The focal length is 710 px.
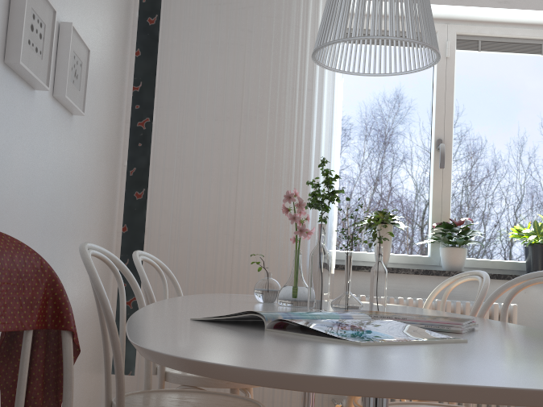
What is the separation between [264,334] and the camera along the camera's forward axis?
108 centimetres

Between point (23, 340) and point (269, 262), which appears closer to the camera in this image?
point (23, 340)

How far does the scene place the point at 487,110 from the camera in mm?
4338

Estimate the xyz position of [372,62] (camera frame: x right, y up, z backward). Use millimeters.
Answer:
(609, 851, -4341)

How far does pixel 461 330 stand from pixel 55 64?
1762mm

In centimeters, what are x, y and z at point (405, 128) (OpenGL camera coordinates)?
(80, 45, -431)

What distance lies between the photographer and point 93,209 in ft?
10.7

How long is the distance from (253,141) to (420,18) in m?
2.42

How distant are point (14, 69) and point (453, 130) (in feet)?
9.48

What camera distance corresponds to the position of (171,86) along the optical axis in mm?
3925

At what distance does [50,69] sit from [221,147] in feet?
5.60

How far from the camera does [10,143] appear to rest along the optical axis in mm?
2074

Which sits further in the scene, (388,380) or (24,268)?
(24,268)

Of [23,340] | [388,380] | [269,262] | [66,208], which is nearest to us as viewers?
[388,380]

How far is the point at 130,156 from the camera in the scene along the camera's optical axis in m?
3.98

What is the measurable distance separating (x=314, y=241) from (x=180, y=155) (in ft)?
2.86

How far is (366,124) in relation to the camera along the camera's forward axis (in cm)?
430

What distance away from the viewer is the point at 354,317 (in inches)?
51.2

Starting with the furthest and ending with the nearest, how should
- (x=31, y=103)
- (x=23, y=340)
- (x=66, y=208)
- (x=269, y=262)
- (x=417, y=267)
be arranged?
(x=417, y=267)
(x=269, y=262)
(x=66, y=208)
(x=31, y=103)
(x=23, y=340)

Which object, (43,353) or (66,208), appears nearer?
(43,353)

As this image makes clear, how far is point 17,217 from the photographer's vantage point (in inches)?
85.8

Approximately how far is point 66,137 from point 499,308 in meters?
2.39

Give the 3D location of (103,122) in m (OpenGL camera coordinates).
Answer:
(-0.80, 0.39, -3.39)
